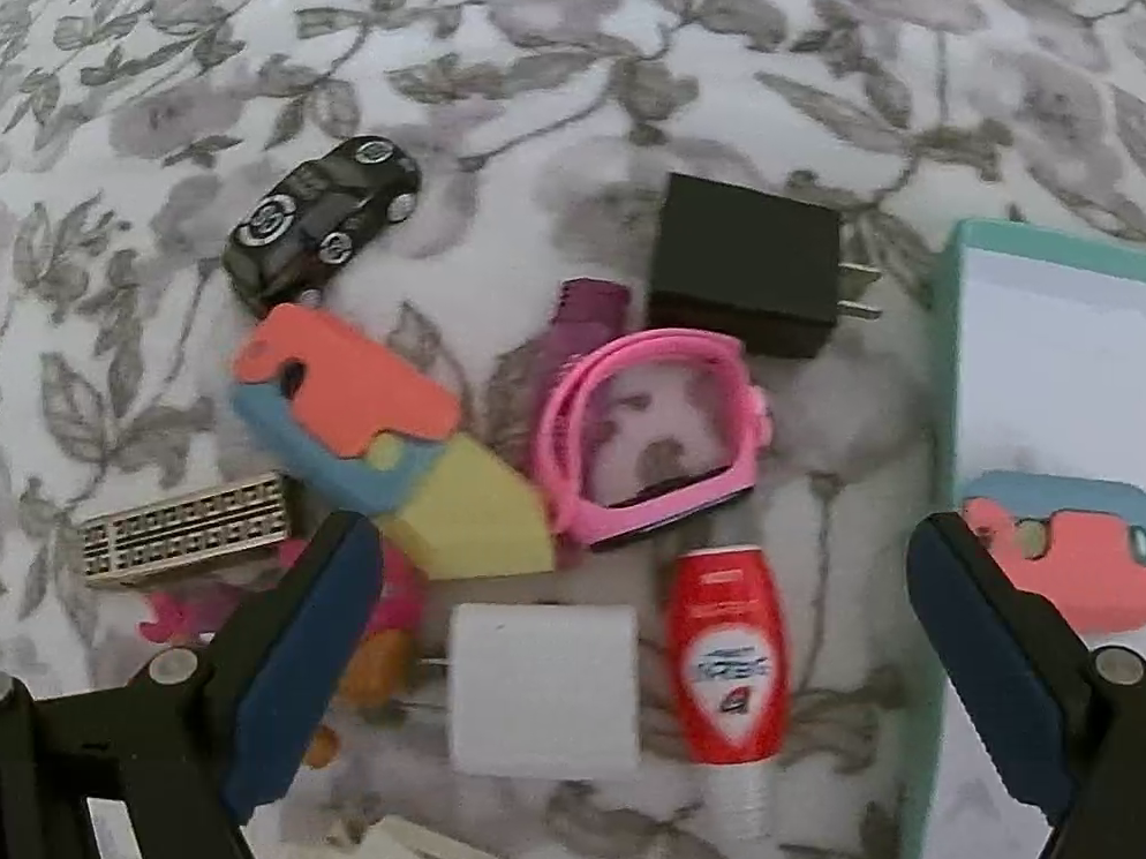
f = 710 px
**Looking from the camera, where would a wedge on the black toy car stop it from drifting sideways into the black charger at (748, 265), right or left?**
right

**Two claims: the black toy car is to the left of the black charger, or the black toy car is to the right of the black charger, from the camera's view. Which direction appears in the true claim: right or left?**
left

